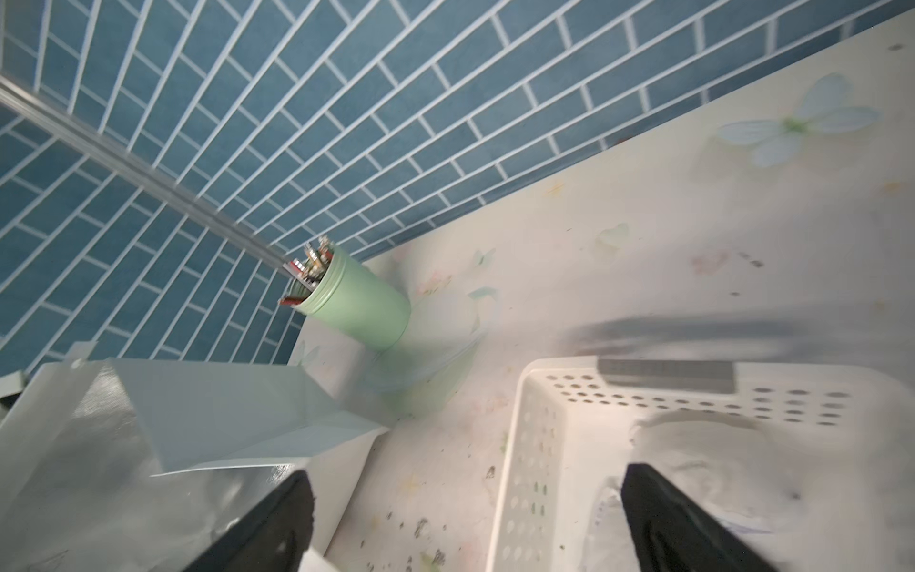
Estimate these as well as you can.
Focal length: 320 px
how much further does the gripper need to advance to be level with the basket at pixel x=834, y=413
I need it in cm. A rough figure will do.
I'd say 8 centimeters.

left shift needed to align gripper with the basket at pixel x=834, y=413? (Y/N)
N

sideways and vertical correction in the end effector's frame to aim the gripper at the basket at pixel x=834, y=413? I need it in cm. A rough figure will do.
Go 22 centimeters to the right and 6 centimeters down.

